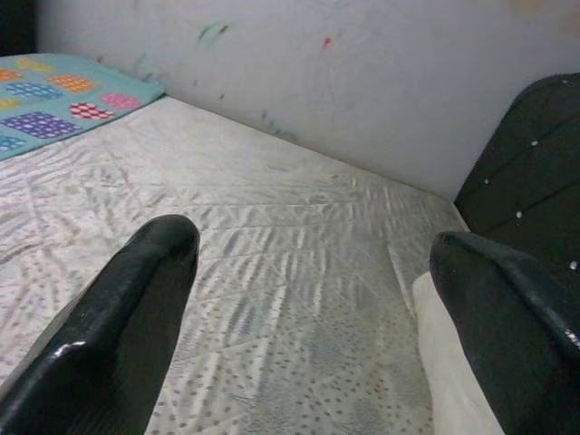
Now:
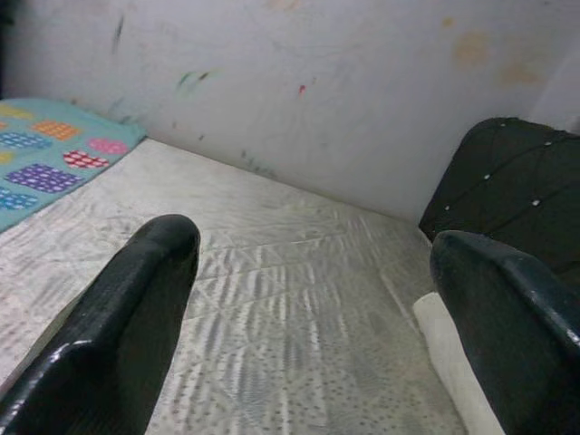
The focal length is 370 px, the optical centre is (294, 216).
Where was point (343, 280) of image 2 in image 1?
[337, 248]
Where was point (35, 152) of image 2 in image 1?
[42, 101]
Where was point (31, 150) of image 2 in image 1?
[38, 99]
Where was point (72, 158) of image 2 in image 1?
[78, 109]
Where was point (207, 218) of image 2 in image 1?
[201, 174]
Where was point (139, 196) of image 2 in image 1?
[134, 148]
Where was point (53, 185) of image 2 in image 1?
[47, 131]
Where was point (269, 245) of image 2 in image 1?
[262, 205]
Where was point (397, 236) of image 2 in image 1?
[423, 210]
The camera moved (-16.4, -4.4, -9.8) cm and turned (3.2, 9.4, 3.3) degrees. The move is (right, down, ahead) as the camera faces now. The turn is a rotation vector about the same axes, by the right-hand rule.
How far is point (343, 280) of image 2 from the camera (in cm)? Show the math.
Same point in image 1: (337, 248)
Lens distortion: small
Without the rotation = (337, 248) rotated by (-3.2, -9.4, -3.3) degrees = (279, 268)
Shift in x = 279 − 343 = -64 px
Pixels from centre = 279 − 294 = -15 px
Depth = (focal length × move right − pixels from centre × move ahead) / shift = (370 × (-16.4) − (-15) × (-9.8)) / (-64) = (-6068 − 147) / (-64) = -6215 / (-64) = 97.1 cm
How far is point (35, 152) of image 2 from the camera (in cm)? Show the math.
Same point in image 1: (42, 101)
Lens distortion: small
Without the rotation = (42, 101) rotated by (-3.2, -9.4, -3.3) degrees = (-61, 127)
Shift in x = -61 − 35 = -96 px
Pixels from centre = -61 − 294 = -355 px
Depth = (focal length × move right − pixels from centre × move ahead) / shift = (370 × (-16.4) − (-355) × (-9.8)) / (-96) = (-6068 − 3479) / (-96) = -9547 / (-96) = 99.4 cm
